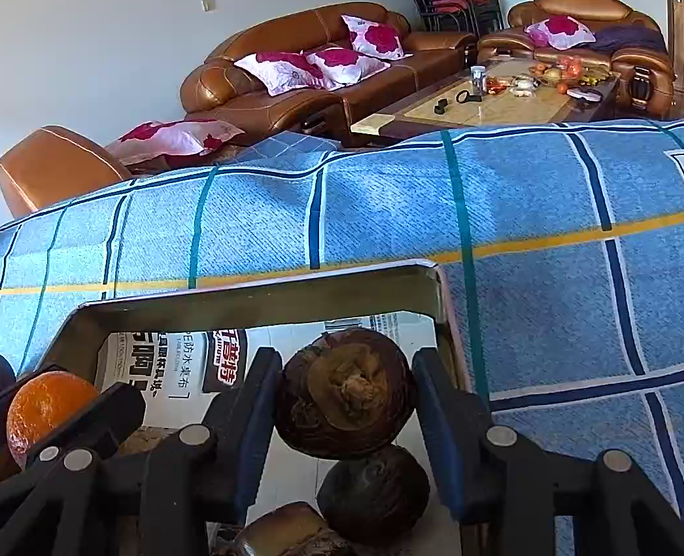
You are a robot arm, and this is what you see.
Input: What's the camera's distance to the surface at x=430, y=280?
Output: 16.9 cm
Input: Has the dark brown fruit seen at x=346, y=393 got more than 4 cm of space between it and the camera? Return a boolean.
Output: true
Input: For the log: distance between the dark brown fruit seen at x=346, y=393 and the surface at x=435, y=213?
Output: 12.8 cm
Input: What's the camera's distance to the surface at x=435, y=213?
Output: 20.3 cm
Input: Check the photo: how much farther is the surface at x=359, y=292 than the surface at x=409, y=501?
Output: 7.2 cm
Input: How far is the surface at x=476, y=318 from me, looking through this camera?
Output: 18.2 cm
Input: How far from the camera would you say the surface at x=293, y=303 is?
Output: 19.2 cm
